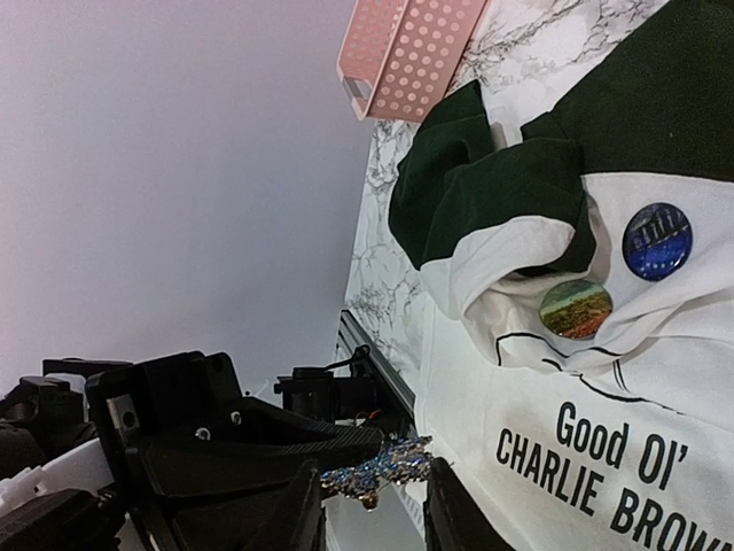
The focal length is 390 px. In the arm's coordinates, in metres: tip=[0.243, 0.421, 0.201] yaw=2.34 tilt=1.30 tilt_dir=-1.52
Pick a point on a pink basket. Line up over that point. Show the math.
Pink basket: at (404, 46)
Spot straight below the gripper: (670, 402)
Gap right in the image ≈ -0.148 m
Gap up in the image ≈ 0.331 m
Image right, in the arm's axes = (cos(yaw), sin(yaw)) = (cos(2.34), sin(2.34)) = (-0.696, 0.718)
Image up, in the arm's axes = (-sin(yaw), cos(yaw)) = (-0.718, -0.696)
Move = gap right × image right + gap up × image up = -0.148 × (-0.696, 0.718) + 0.331 × (-0.718, -0.696) = (-0.135, -0.337) m
New position = tip + move = (0.243, 0.421) + (-0.135, -0.337) = (0.108, 0.084) m
Length of the move = √((-0.135)² + (-0.337)²) = 0.363 m
Lined up to begin with (within 0.02 m)? 0.363 ≥ 0.02, so no
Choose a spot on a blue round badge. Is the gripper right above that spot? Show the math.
Blue round badge: at (658, 234)
Spot straight below the gripper: (670, 402)
Gap right in the image ≈ 0.001 m
Gap up in the image ≈ 0.086 m
Image right, in the arm's axes = (cos(yaw), sin(yaw)) = (cos(2.34), sin(2.34)) = (-0.696, 0.718)
Image up, in the arm's axes = (-sin(yaw), cos(yaw)) = (-0.718, -0.696)
Move = gap right × image right + gap up × image up = 0.001 × (-0.696, 0.718) + 0.086 × (-0.718, -0.696) = (-0.062, -0.059) m
New position = tip + move = (0.243, 0.421) + (-0.062, -0.059) = (0.181, 0.362) m
Length of the move = √((-0.062)² + (-0.059)²) = 0.086 m
Lined up (within 0.02 m)? 0.086 ≥ 0.02, so no
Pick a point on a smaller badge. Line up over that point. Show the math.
Smaller badge: at (575, 309)
Spot straight below the gripper: (670, 402)
Gap right in the image ≈ -0.052 m
Gap up in the image ≈ 0.056 m
Image right, in the arm's axes = (cos(yaw), sin(yaw)) = (cos(2.34), sin(2.34)) = (-0.696, 0.718)
Image up, in the arm's axes = (-sin(yaw), cos(yaw)) = (-0.718, -0.696)
Move = gap right × image right + gap up × image up = -0.052 × (-0.696, 0.718) + 0.056 × (-0.718, -0.696) = (-0.004, -0.076) m
New position = tip + move = (0.243, 0.421) + (-0.004, -0.076) = (0.239, 0.345) m
Length of the move = √((-0.004)² + (-0.076)²) = 0.076 m
Lined up to begin with (within 0.02 m)? 0.076 ≥ 0.02, so no
